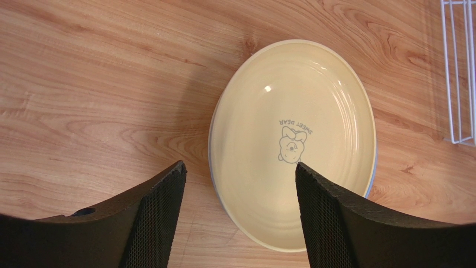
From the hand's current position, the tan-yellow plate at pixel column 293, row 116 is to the right.
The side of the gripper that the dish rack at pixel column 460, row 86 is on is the right.
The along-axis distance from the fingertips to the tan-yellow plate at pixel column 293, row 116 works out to 10 centimeters.
